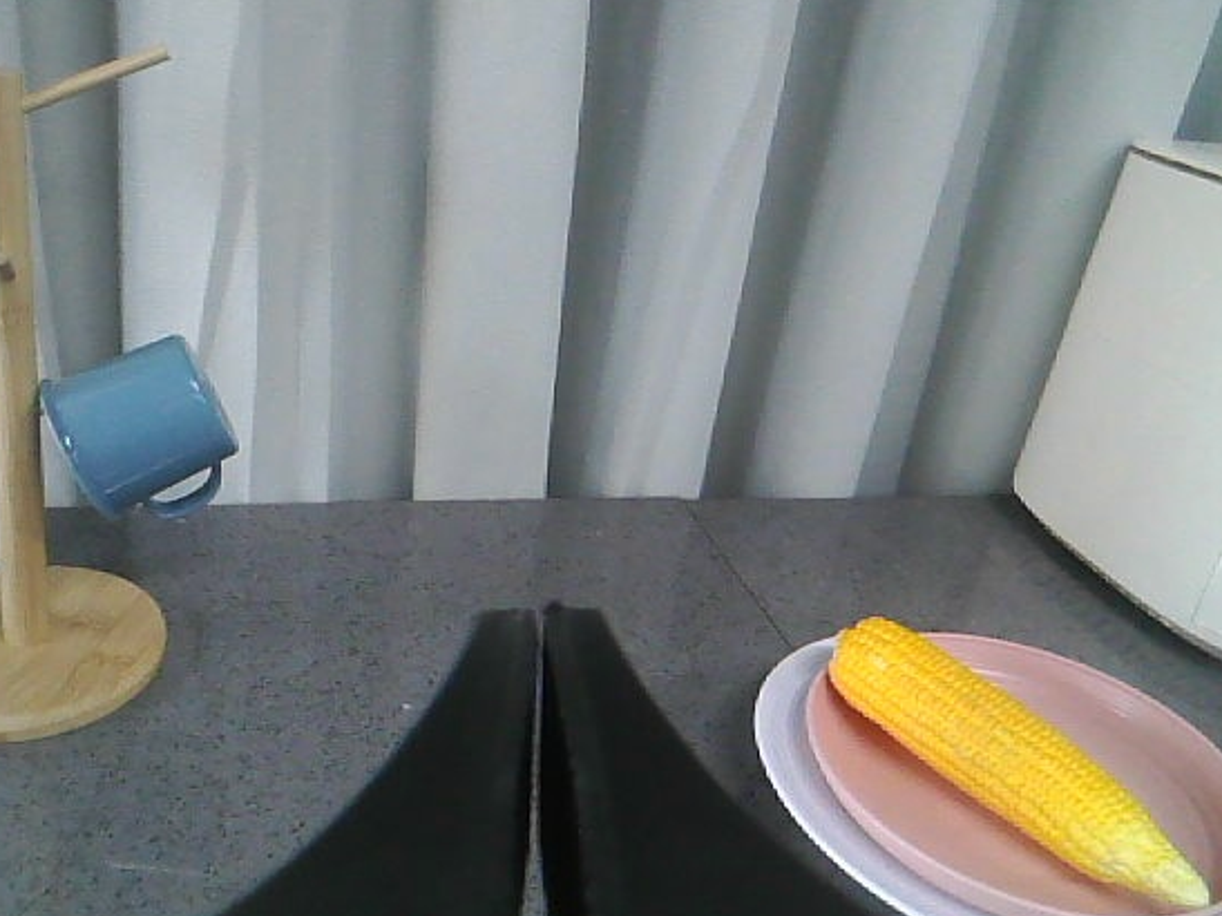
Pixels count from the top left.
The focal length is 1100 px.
1. Suppose the corn cob leans over sideways onto the wooden mug tree. Which side of the corn cob should be propped, left or right, camera's view?
left
2. A horizontal scan of the image sees the wooden mug tree before the corn cob. At which edge, left or right, does the scan finish?
right
3. If you covered the half of the photo that does show the part of the pink plate at (908, 807), which half would stay visible, right or left?
left
